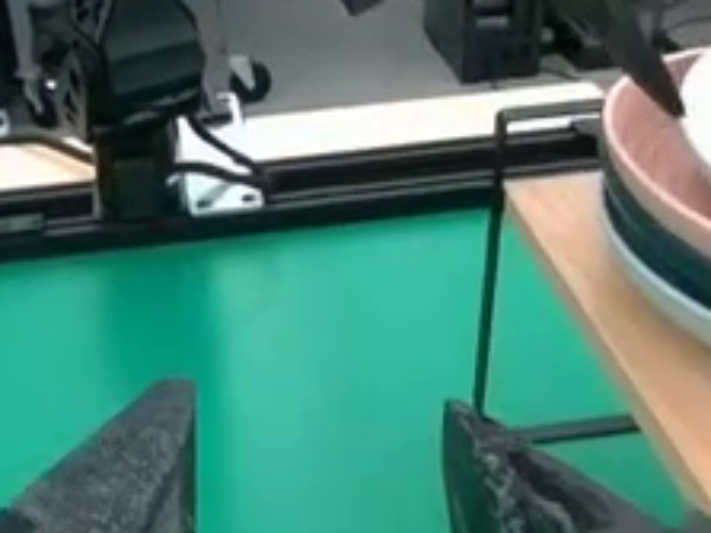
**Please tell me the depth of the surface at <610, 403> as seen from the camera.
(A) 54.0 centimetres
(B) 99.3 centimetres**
A

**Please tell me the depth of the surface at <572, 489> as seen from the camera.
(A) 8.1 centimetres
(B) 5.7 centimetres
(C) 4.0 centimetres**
A

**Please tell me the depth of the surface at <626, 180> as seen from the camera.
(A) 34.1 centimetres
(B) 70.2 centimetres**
A

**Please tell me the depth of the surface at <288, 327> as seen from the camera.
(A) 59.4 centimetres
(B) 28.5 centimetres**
A

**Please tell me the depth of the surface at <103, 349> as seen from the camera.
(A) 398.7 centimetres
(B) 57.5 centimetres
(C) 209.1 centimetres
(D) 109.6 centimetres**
B

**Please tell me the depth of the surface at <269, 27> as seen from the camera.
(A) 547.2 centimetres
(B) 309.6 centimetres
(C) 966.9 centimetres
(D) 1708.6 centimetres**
B

